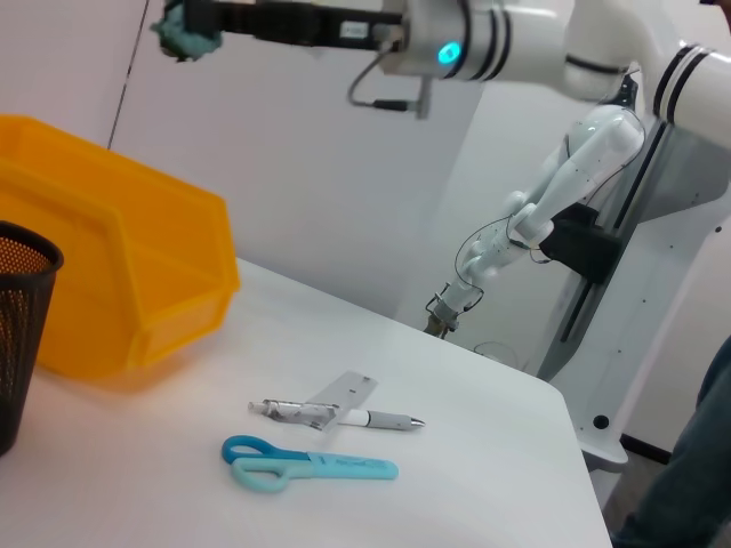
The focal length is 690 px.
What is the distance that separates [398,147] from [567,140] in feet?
4.29

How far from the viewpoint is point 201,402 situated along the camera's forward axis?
1.561 ft

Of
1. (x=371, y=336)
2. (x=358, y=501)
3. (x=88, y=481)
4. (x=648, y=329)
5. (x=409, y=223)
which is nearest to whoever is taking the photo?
(x=88, y=481)

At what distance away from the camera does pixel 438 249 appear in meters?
2.32

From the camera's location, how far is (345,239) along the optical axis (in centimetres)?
84.8

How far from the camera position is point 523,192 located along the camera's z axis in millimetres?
2202

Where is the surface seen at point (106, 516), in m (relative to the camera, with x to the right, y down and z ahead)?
(-0.122, 0.117, 0.341)

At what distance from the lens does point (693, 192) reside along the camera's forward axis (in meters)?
1.80

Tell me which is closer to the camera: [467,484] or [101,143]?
[467,484]

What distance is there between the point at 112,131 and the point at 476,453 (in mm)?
568

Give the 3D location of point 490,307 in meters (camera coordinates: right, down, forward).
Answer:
(0.431, 0.100, 2.265)

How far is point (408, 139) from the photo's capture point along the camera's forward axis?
0.81 meters

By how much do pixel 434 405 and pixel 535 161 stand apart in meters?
1.79

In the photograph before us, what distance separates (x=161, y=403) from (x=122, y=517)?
12.0cm

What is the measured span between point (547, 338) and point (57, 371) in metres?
1.75

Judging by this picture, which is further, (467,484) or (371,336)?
(371,336)

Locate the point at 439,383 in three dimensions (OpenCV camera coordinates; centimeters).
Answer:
(7.8, 10.2, 66.7)

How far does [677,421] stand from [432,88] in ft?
7.49

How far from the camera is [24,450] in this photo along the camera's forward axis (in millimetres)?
367

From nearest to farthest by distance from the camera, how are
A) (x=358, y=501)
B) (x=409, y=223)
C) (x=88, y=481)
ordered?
(x=88, y=481)
(x=358, y=501)
(x=409, y=223)

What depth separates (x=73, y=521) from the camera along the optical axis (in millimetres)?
330

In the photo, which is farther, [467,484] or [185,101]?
[185,101]

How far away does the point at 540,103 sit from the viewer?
2209 mm
